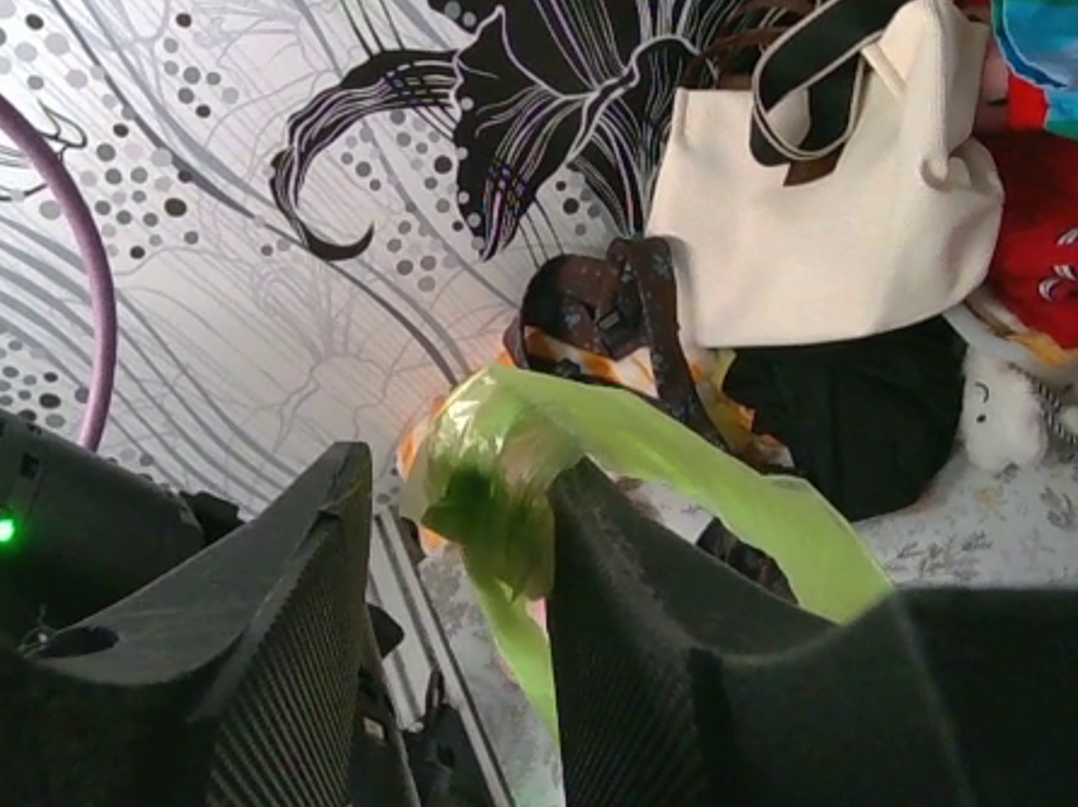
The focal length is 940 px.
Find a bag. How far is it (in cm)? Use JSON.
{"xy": [861, 252], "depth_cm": 61.8}
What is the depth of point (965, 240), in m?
0.562
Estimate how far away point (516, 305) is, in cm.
85.8
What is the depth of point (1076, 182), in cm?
56.6
